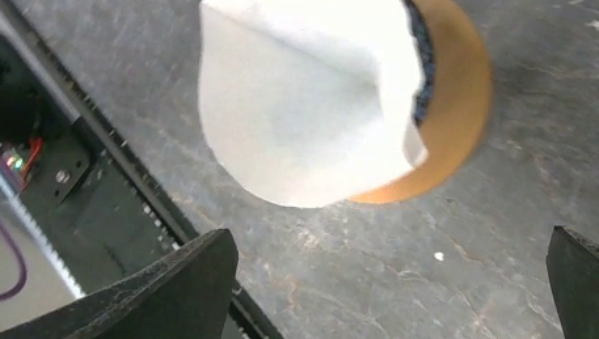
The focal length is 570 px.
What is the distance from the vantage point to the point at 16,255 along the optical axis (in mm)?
646

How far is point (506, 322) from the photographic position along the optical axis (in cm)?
39.7

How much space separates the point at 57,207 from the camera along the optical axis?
0.616 meters

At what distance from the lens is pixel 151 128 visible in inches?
22.21

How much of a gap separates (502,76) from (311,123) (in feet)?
0.740

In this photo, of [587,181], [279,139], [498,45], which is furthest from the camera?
[498,45]

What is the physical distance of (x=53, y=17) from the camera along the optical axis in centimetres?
63.0

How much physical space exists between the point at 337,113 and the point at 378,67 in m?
0.025

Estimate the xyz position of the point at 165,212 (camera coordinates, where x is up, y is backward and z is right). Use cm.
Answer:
(-4.1, -55.9, -12.2)

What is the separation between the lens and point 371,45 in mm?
221

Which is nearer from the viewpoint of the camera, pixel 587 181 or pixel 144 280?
pixel 144 280

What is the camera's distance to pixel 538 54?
38.9cm

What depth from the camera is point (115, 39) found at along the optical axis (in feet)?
1.928

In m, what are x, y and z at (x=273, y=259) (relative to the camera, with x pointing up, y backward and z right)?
(-0.078, -0.496, -0.020)

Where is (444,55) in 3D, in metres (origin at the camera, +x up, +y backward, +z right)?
(0.058, -0.279, 0.074)

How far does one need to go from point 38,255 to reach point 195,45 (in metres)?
0.280

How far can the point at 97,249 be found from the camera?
58.9cm

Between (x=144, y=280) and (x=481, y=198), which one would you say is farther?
(x=481, y=198)

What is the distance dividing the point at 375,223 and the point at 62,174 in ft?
1.082

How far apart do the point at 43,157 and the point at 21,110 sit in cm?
5.1

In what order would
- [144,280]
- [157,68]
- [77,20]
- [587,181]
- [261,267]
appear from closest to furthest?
[144,280] < [587,181] < [261,267] < [157,68] < [77,20]

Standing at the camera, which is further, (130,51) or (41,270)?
(41,270)

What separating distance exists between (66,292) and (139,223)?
120 millimetres
